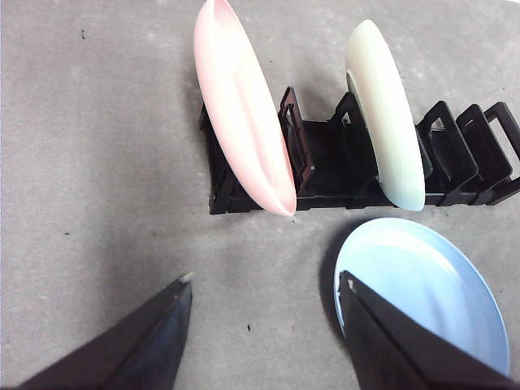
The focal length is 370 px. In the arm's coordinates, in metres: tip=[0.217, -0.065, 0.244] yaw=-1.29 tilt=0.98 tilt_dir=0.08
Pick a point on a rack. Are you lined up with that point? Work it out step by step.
Rack: pixel (325, 162)
Where the gripper would land if it went straight down: (190, 378)
Gap right in the image ≈ 0.132 m
Gap up in the image ≈ 0.235 m
Image right, in the arm's axes = (cos(yaw), sin(yaw)) = (cos(-1.29), sin(-1.29)) = (0.277, -0.961)
Image up, in the arm's axes = (-sin(yaw), cos(yaw)) = (0.961, 0.277)
Move = gap right × image right + gap up × image up = 0.132 × (0.277, -0.961) + 0.235 × (0.961, 0.277) = (0.262, -0.062) m
Goal = tip + move = (0.217, -0.065) + (0.262, -0.062) = (0.479, -0.127) m
Length of the move = √(0.262² + (-0.062)²) = 0.269 m
Lined up (within 0.02 m)? 0.269 ≥ 0.02, so no
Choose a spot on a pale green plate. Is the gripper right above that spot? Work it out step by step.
Pale green plate: pixel (386, 114)
Where the gripper would land if it went straight down: (190, 378)
Gap right in the image ≈ 0.120 m
Gap up in the image ≈ 0.177 m
Image right, in the arm's axes = (cos(yaw), sin(yaw)) = (cos(-1.29), sin(-1.29)) = (0.277, -0.961)
Image up, in the arm's axes = (-sin(yaw), cos(yaw)) = (0.961, 0.277)
Move = gap right × image right + gap up × image up = 0.120 × (0.277, -0.961) + 0.177 × (0.961, 0.277) = (0.203, -0.066) m
Goal = tip + move = (0.217, -0.065) + (0.203, -0.066) = (0.420, -0.131) m
Length of the move = √(0.203² + (-0.066)²) = 0.213 m
Lined up (within 0.02 m)? 0.213 ≥ 0.02, so no
